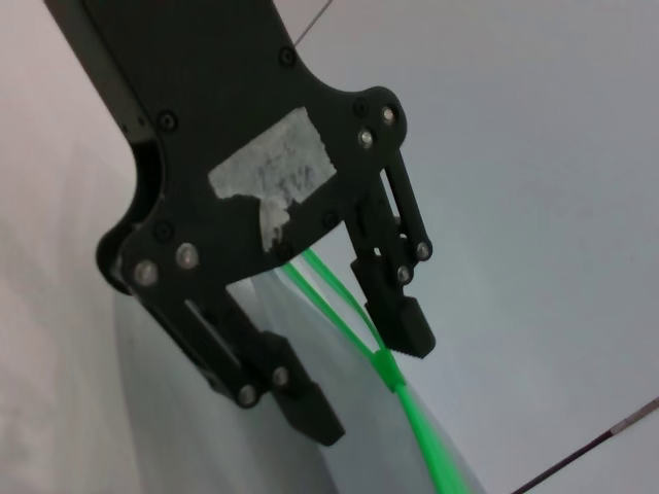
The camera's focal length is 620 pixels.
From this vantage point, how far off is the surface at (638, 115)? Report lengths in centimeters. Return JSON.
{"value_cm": 43}

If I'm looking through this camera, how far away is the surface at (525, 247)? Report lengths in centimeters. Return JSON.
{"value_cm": 46}

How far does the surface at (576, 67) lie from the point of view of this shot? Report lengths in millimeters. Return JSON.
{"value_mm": 465}

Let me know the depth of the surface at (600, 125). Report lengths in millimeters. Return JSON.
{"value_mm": 446}

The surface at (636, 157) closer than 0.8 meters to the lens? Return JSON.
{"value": true}

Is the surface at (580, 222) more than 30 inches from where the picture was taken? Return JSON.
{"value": false}

